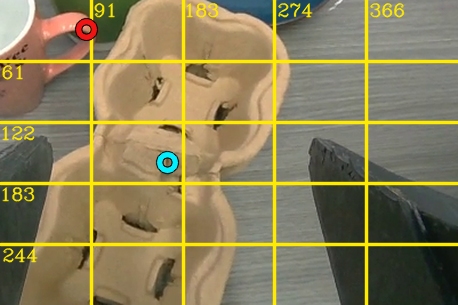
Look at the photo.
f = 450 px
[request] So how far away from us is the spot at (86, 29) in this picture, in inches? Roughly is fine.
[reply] 11 in.
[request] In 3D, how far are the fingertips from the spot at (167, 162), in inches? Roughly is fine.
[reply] 3 in.
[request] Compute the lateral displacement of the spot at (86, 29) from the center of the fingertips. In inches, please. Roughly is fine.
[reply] Left: 2 in.
